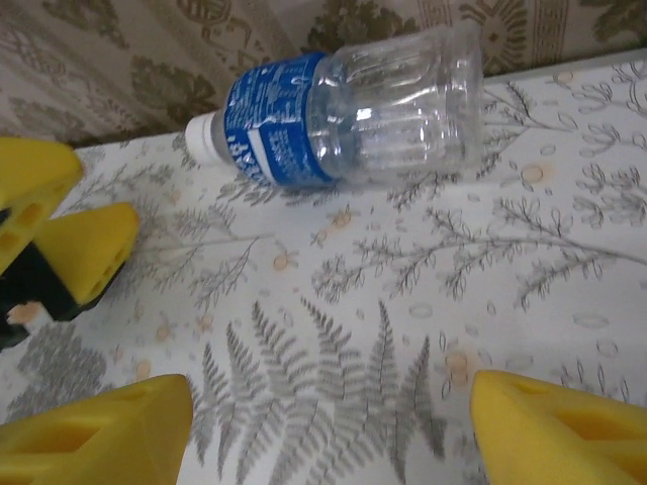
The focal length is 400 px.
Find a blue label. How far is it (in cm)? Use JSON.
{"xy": [266, 133], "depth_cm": 18.3}
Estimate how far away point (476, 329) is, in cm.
17.2
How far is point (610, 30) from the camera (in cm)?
19.8
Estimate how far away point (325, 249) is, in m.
0.216
